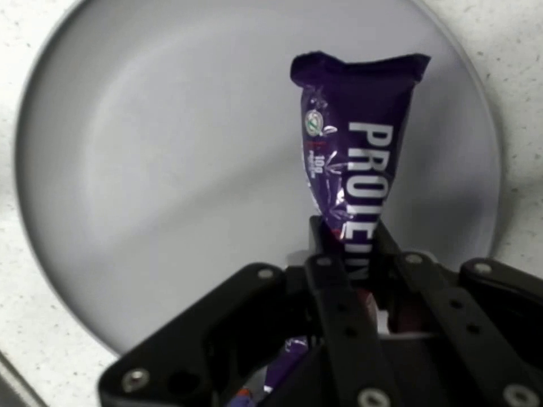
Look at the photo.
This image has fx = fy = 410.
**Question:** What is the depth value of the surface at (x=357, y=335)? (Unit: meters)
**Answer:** 0.086 meters

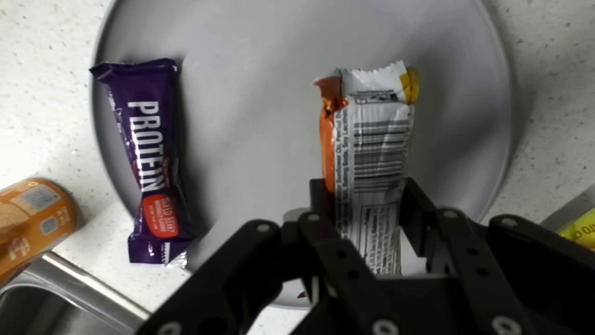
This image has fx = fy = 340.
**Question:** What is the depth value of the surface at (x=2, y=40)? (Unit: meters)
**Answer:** 0.229 meters

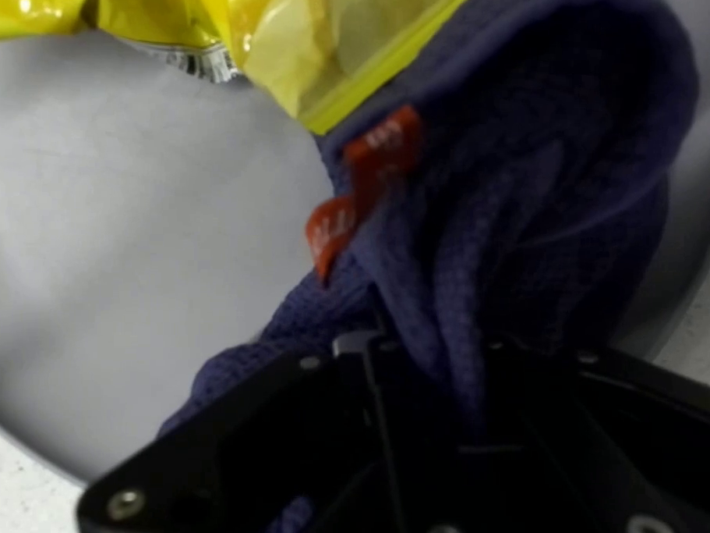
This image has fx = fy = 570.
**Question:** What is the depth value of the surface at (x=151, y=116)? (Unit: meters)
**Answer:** 0.171 meters

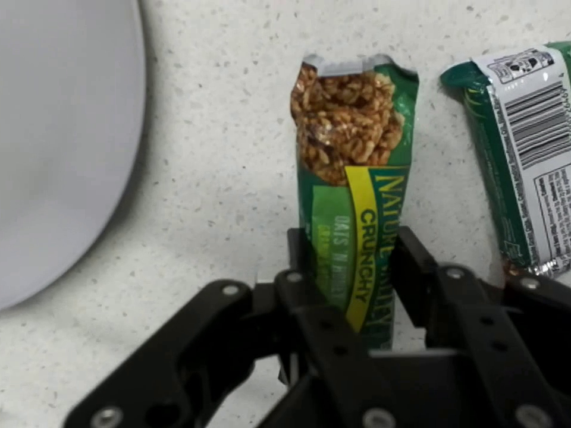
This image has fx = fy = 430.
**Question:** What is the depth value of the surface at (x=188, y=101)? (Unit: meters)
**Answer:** 0.201 meters

